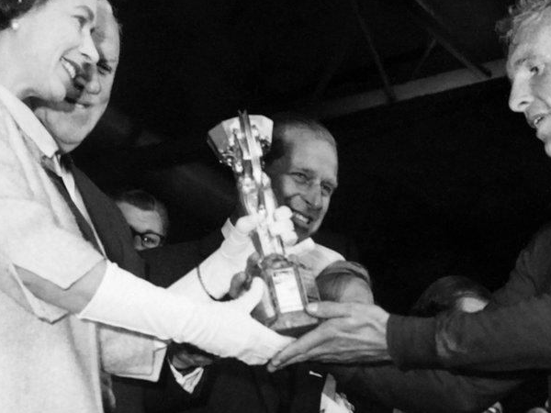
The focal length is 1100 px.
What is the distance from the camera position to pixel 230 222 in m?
2.38

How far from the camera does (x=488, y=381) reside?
6.91ft

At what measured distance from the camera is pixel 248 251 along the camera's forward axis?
2.19 m

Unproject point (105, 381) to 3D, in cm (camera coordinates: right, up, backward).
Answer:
(-28, -29, -181)

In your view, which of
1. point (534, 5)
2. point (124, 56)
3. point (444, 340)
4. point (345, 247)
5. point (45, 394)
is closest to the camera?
point (45, 394)

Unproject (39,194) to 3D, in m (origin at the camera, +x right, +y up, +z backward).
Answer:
(-0.33, 0.02, -1.55)

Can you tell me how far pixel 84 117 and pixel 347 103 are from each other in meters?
4.92

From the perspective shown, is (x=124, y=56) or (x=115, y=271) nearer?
(x=115, y=271)

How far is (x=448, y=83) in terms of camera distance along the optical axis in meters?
6.92

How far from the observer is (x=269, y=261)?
2006 millimetres

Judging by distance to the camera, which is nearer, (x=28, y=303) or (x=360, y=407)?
(x=28, y=303)

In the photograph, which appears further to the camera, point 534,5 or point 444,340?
point 534,5

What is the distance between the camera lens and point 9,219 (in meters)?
1.45

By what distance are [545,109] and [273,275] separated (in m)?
0.60

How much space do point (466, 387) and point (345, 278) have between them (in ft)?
2.16

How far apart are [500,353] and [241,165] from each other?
68 cm

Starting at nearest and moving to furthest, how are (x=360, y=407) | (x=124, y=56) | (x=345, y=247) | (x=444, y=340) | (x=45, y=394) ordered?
(x=45, y=394) < (x=444, y=340) < (x=360, y=407) < (x=345, y=247) < (x=124, y=56)

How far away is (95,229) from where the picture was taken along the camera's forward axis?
1.89m

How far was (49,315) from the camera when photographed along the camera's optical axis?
149 cm

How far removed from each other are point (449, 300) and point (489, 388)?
1.35 m

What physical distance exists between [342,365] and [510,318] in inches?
20.3

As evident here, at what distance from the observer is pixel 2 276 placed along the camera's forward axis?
1.46 meters

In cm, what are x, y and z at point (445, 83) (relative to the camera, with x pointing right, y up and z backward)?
(108, 78, -692)
